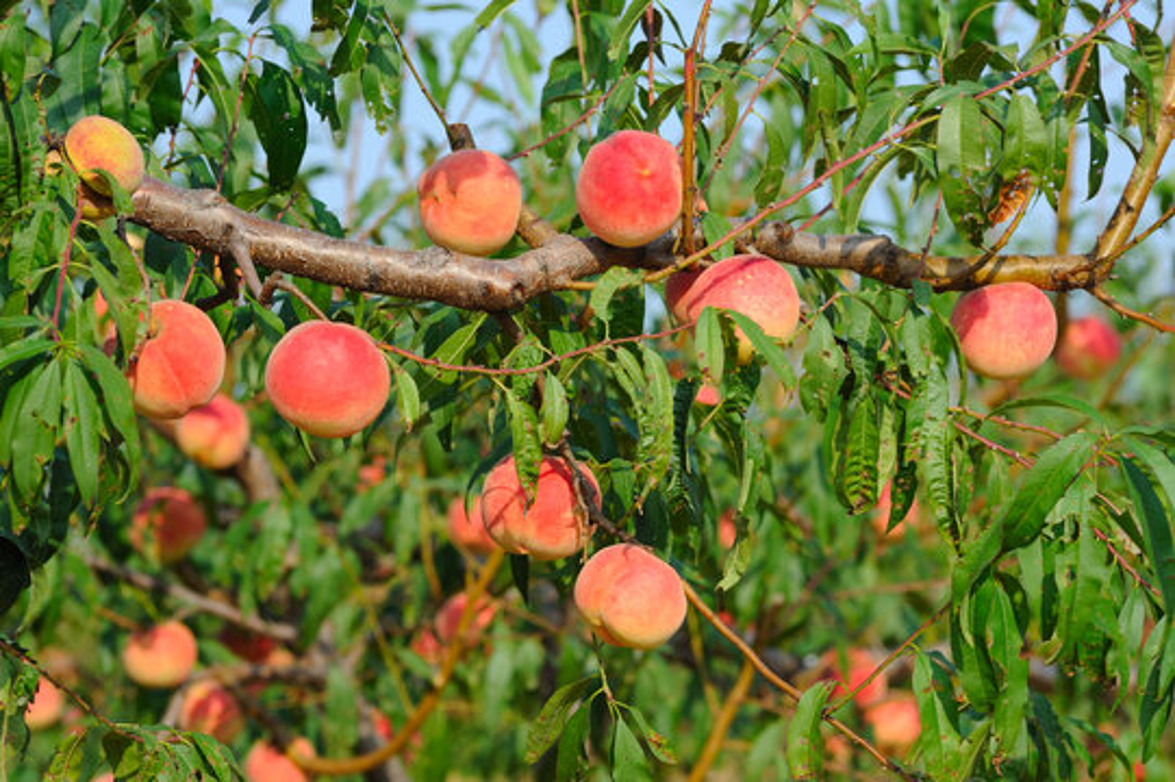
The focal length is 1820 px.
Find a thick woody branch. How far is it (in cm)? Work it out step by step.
Location: (554, 257)
Edges: (131, 218), (1095, 276)
Span in the image = √((1095 − 131)² + (276 − 218)²) = 966 px
Physical span ≈ 61.0 cm
Depth = focal length × physical span ÷ span in the image = 1820 × 61.0 ÷ 966 = 114.9 cm
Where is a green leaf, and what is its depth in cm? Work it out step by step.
Location: (81, 431)
Edges: (72, 361), (92, 507)
Span in the image = √((92 − 72)² + (507 − 361)²) = 147 px
Physical span ≈ 7.8 cm
Depth = focal length × physical span ÷ span in the image = 1820 × 7.8 ÷ 147 = 96.6 cm
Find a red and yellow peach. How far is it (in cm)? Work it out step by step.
Location: (326, 379)
Edges: (270, 361), (385, 396)
Span in the image = √((385 − 270)² + (396 − 361)²) = 120 px
Physical span ≈ 7.2 cm
Depth = focal length × physical span ÷ span in the image = 1820 × 7.2 ÷ 120 = 109.2 cm
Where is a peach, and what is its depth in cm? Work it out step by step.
Location: (743, 296)
Edges: (674, 292), (798, 305)
Span in the image = √((798 − 674)² + (305 − 292)²) = 125 px
Physical span ≈ 7.7 cm
Depth = focal length × physical span ÷ span in the image = 1820 × 7.7 ÷ 125 = 112.1 cm
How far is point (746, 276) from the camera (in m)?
1.123
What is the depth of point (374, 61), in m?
1.296
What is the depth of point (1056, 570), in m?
1.075
